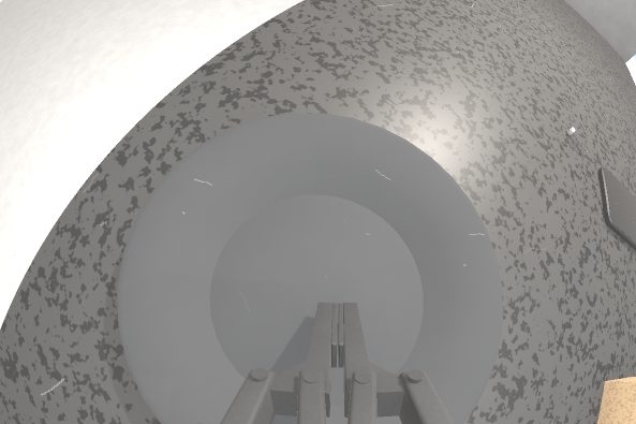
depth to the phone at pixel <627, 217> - 21.1 cm
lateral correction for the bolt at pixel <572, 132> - right
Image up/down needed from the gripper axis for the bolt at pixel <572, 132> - up
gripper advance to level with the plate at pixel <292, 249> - 1.7 cm
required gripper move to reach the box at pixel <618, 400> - right 21.9 cm, then down 9.9 cm, then back 2.3 cm
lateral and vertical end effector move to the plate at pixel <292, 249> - left 2.1 cm, then up 2.4 cm
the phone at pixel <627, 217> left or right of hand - right
